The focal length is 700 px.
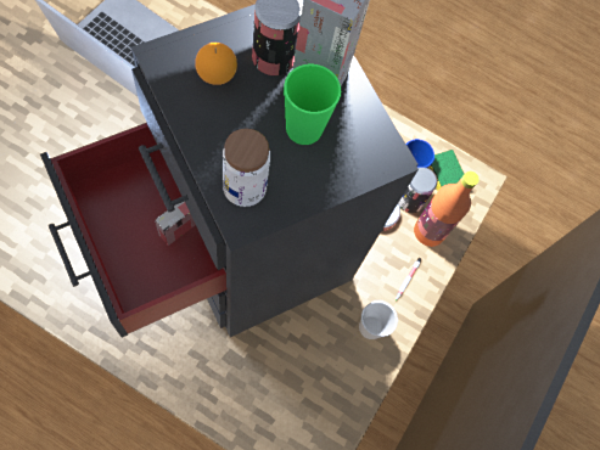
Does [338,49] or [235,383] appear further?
[235,383]

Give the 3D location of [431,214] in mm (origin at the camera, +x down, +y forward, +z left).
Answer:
(-22, 1489, -281)

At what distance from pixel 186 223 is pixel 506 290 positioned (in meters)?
1.193

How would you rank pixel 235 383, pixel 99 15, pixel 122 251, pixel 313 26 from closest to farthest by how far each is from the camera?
pixel 313 26 < pixel 122 251 < pixel 235 383 < pixel 99 15

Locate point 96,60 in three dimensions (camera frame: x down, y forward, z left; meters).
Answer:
(-0.383, 1.628, 0.472)

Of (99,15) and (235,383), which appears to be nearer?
(235,383)

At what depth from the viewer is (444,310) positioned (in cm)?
244.7

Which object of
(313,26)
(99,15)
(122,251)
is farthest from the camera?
(99,15)

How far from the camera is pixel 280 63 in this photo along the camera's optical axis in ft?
3.340

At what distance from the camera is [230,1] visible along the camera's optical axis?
281.6cm

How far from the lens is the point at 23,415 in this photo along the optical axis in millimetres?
2197

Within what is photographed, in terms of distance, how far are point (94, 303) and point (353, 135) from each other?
75.7 cm

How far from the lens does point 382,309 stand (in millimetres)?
1489

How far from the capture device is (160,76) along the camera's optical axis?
40.64 inches

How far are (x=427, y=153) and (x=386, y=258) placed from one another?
0.851 feet

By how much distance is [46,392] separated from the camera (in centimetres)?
222.7

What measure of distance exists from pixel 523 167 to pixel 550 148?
0.476 ft

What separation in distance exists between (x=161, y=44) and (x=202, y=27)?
0.069 m

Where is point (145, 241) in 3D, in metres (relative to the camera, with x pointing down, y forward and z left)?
(0.029, 1.236, 0.273)

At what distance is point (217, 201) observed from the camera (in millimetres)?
972

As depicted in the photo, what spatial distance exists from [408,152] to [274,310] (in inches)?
22.03

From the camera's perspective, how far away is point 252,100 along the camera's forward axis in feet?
3.389
